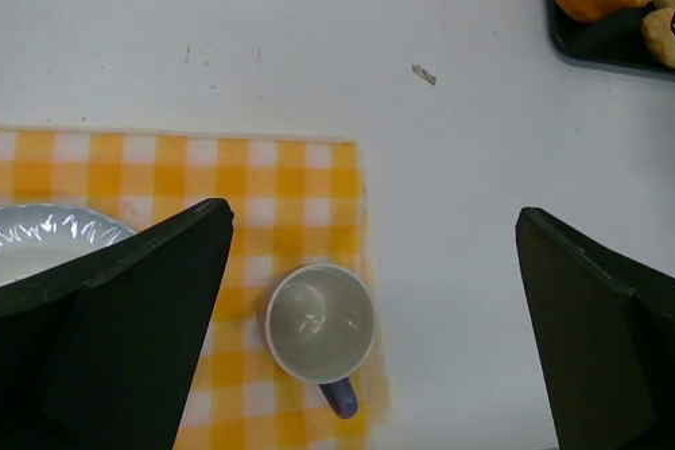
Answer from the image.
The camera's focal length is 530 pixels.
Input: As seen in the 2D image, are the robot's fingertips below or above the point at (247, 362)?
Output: above
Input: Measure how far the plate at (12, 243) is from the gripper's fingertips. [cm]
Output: 35.0 centimeters
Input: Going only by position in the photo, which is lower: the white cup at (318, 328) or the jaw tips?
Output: the white cup at (318, 328)
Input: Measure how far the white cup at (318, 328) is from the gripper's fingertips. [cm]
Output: 31.1 centimeters
